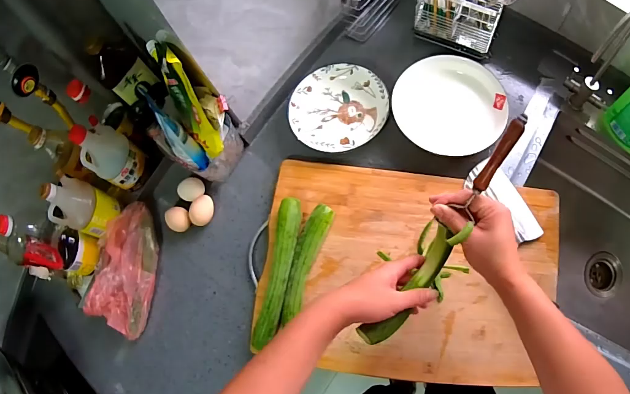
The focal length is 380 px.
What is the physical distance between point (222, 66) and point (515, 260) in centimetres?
47.8

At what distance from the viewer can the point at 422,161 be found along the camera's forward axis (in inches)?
25.55

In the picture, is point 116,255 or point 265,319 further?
point 116,255

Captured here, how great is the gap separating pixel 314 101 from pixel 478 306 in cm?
45.1

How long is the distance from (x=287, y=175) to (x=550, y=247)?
45.4 cm

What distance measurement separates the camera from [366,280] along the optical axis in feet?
1.344

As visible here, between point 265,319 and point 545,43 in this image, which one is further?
point 545,43

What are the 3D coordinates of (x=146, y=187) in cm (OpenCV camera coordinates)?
(-33.3, -1.6, 68.6)

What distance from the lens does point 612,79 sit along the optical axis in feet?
1.709

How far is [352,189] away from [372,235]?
0.082m

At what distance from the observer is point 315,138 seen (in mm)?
660

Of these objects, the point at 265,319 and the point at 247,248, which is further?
the point at 247,248

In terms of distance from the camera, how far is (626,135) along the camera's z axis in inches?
20.31

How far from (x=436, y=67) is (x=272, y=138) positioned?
325mm

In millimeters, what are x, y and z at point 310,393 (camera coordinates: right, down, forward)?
(-52, 712, 1257)

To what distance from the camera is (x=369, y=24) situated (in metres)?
0.718

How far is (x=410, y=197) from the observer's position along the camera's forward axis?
59.7 cm

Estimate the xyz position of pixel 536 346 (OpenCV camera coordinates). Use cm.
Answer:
(21.8, 15.8, 31.8)

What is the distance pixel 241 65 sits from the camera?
0.576 m

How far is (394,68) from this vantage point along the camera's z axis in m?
0.724

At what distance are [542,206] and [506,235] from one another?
0.213 meters
